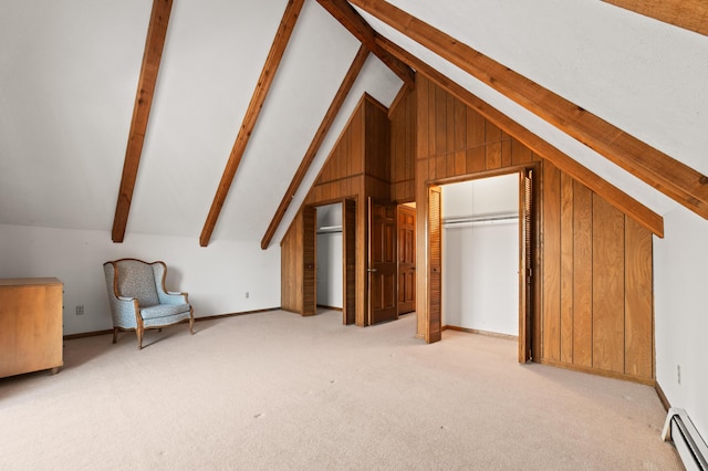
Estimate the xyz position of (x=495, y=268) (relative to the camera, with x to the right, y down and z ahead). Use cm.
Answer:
(195, 45, 444)

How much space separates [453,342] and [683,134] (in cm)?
343

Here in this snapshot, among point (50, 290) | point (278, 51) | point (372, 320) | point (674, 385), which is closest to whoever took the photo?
point (674, 385)

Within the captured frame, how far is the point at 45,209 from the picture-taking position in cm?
392

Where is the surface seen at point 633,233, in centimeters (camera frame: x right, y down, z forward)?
(243, -1, 280)

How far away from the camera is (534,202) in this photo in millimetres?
3334

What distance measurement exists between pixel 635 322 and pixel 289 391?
2.99 meters

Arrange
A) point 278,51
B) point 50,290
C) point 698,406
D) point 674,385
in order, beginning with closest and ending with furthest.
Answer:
1. point 698,406
2. point 674,385
3. point 50,290
4. point 278,51

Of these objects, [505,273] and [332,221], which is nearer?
[505,273]

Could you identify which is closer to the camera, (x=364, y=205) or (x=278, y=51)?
(x=278, y=51)

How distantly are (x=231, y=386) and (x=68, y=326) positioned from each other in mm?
3108

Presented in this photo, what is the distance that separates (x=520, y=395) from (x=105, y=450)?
2.76m

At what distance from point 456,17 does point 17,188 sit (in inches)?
184

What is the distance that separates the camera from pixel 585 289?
301cm

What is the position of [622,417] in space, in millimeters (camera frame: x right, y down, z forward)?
(1795, 1217, 2154)

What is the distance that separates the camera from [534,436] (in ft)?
6.29

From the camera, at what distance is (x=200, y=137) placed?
409 cm

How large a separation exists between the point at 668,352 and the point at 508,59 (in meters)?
2.34

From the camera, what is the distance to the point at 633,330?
2.79 metres

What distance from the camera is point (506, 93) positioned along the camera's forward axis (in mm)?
1937

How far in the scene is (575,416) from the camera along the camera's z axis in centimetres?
217

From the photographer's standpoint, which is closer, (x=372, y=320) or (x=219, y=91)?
(x=219, y=91)

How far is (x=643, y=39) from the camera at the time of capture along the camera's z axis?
81 cm
